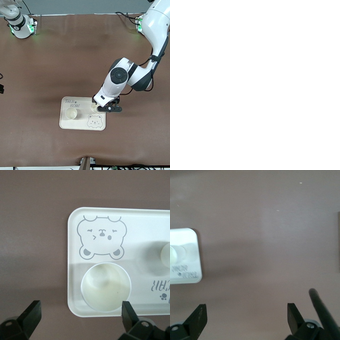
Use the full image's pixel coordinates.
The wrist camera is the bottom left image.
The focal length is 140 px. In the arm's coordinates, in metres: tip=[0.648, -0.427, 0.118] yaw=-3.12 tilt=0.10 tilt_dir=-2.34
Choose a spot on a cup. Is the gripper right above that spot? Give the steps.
Cup: at (106, 287)
Going straight down, the gripper lands at: (80, 285)
Offset right in the image ~ 0.053 m
Offset up in the image ~ -0.005 m
Image right, in the arm's axes = (cos(yaw), sin(yaw)) = (cos(-3.12), sin(-3.12)) = (-1.000, -0.022)
Image up, in the arm's axes = (-sin(yaw), cos(yaw)) = (0.022, -1.000)
Move = offset right * image right + offset up * image up = 0.053 * (-1.000, -0.022) + (-0.005) * (0.022, -1.000) = (-0.053, 0.004) m
New position = tip + move = (0.648, -0.427) + (-0.053, 0.004) = (0.595, -0.423) m
Length of the move = sqrt((-0.053)**2 + 0.004**2) = 0.053 m
Lined up (within 0.02 m)? 0.053 >= 0.02, so no
